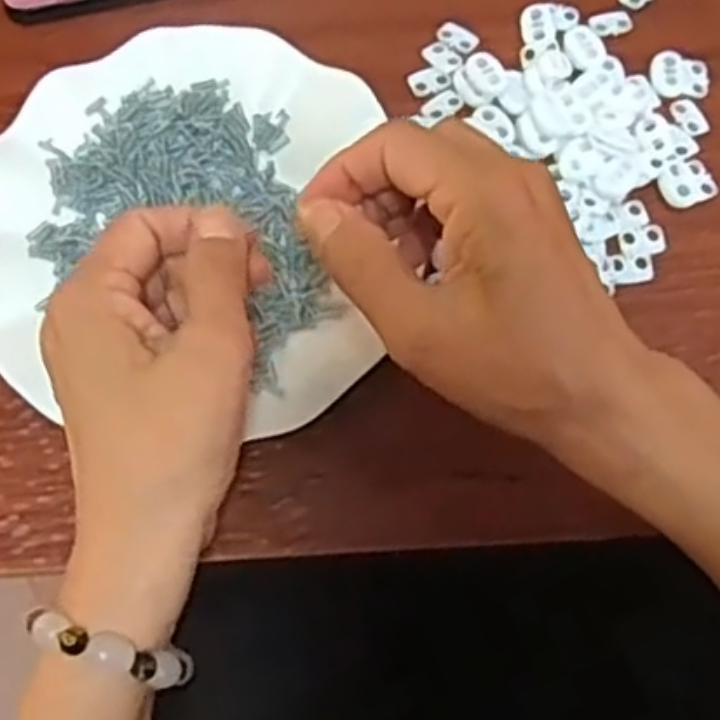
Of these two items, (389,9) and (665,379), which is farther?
(389,9)

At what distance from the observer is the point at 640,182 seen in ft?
1.431

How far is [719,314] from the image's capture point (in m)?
0.425

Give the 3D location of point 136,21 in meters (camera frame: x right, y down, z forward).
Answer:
(-0.105, -0.159, 0.463)

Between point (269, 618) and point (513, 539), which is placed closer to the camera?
point (513, 539)

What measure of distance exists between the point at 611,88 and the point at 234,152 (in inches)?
6.55

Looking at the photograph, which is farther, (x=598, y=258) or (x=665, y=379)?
(x=598, y=258)

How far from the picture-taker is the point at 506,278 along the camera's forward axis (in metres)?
0.303

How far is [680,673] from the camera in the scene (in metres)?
0.509

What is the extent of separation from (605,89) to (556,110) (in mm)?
27

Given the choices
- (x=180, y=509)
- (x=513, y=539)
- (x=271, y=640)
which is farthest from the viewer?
(x=271, y=640)

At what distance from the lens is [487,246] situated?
0.304 meters

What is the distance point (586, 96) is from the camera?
442 mm

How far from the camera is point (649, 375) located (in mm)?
317

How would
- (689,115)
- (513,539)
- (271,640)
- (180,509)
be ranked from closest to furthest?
(180,509) < (513,539) < (689,115) < (271,640)

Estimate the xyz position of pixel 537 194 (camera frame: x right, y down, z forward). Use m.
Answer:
(0.054, -0.051, 0.311)

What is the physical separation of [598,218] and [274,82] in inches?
5.94

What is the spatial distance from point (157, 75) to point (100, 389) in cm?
18.9

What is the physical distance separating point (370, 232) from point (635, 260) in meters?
0.152

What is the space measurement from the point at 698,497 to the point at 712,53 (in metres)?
0.242

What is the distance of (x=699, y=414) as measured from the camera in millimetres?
316

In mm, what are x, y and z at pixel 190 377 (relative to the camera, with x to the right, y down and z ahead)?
(-51, 5, 304)

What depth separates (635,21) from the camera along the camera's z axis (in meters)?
0.468
